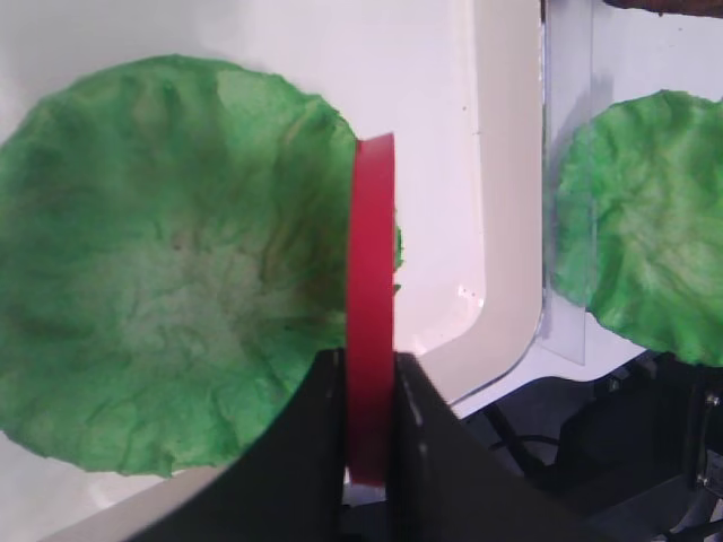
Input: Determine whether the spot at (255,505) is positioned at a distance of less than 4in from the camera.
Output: yes
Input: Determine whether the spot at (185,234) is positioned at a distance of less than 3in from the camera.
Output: no
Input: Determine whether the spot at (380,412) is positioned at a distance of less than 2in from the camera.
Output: no
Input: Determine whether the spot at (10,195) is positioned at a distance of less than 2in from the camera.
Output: no
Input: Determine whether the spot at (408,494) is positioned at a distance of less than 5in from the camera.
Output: yes
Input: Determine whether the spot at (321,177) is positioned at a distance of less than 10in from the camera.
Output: yes
